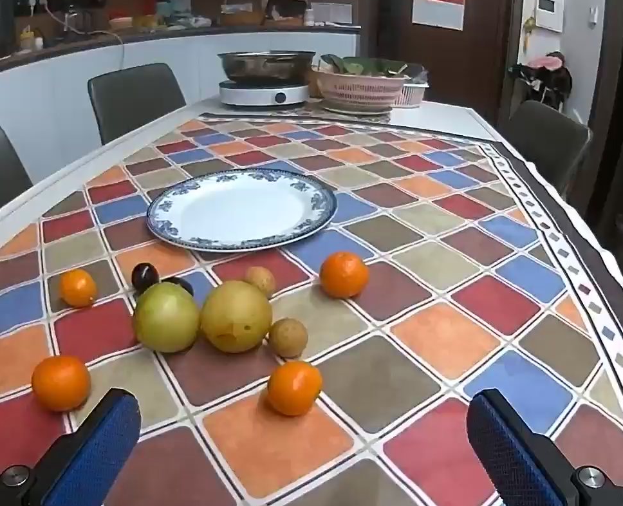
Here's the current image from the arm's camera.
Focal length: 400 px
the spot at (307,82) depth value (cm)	101
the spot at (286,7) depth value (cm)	200
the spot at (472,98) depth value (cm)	231
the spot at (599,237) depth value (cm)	176
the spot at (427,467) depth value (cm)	19
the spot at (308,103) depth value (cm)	107
